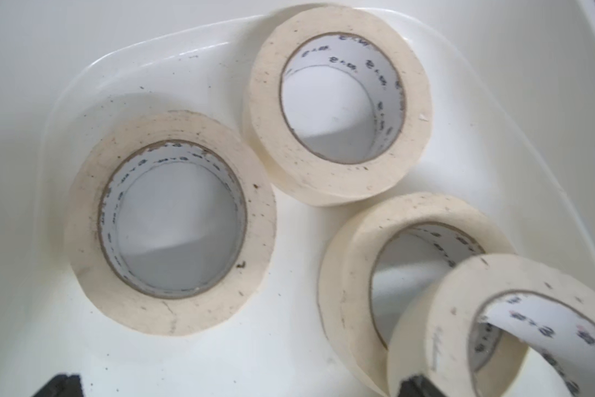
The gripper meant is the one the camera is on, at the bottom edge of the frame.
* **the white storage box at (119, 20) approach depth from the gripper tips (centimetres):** 18
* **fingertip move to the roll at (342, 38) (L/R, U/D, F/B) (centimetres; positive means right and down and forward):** 6, -6, 18
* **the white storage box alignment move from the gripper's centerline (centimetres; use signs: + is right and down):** -8, -7
